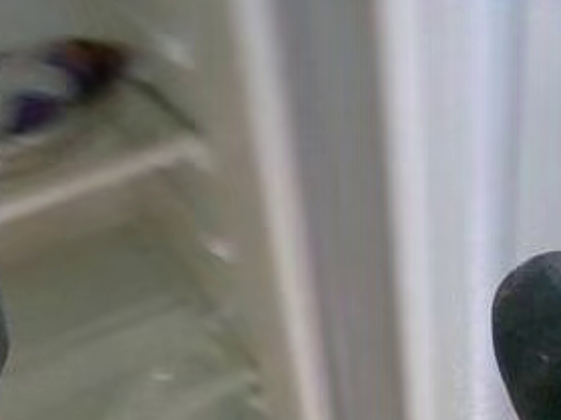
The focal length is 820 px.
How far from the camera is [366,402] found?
0.431 m

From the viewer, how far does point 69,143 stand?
1.473ft

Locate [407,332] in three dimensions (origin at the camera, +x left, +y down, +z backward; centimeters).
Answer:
(-4.7, 4.6, -31.3)

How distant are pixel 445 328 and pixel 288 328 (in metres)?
0.180

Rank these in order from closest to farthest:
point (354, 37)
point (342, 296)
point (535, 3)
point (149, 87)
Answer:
point (535, 3) → point (354, 37) → point (342, 296) → point (149, 87)

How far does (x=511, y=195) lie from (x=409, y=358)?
0.278 feet

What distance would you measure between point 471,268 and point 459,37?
0.079 m

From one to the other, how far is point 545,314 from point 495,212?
6.90 inches

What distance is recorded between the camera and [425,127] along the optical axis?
9.78 inches

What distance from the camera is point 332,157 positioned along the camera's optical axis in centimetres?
35.2

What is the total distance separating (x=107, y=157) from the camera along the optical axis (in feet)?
1.491

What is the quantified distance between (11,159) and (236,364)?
22.5 cm

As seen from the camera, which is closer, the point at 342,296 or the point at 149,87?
the point at 342,296

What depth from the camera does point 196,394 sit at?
0.565m

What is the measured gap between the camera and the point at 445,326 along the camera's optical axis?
0.959 feet

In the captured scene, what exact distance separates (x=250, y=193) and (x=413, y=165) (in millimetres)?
177

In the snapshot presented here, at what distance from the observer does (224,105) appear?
0.412 metres

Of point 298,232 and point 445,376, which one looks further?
point 298,232

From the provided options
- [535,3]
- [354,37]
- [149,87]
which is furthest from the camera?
[149,87]

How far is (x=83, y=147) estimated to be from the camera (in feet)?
1.499

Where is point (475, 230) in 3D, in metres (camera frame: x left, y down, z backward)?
(-0.060, 0.007, -0.264)

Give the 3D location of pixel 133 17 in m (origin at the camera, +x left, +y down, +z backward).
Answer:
(0.089, -0.115, -0.494)
